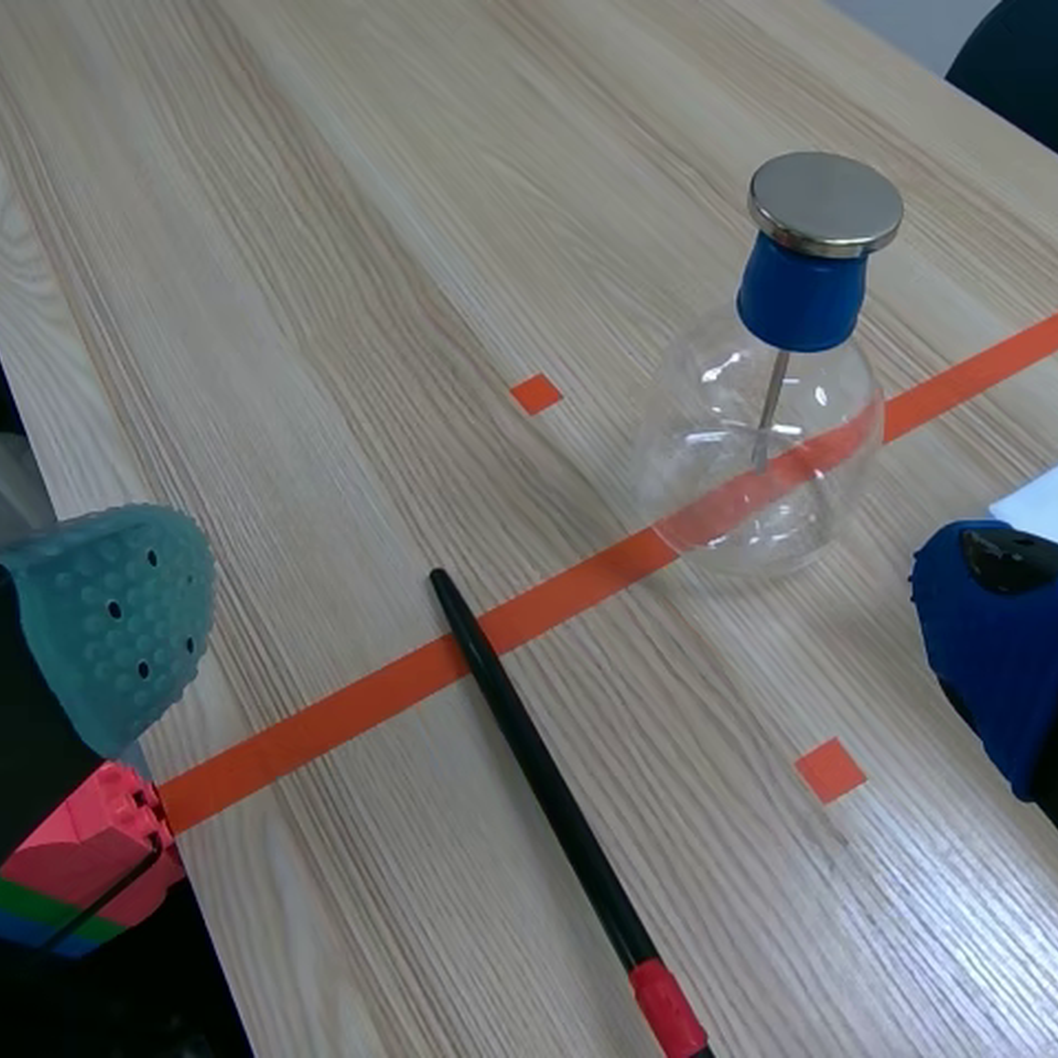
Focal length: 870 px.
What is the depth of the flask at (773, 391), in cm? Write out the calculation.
True span ≈ 16.1 cm
Opposite edges: (708, 566), (860, 164)
Apparent span = √((860 − 708)² + (566 − 164)²) = 430 px
Distance = focal length × true span ÷ apparent span = 870 × 16.1 ÷ 430 = 32.6 cm
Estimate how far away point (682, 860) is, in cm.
30.0
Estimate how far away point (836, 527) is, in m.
0.357
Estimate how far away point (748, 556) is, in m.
0.347
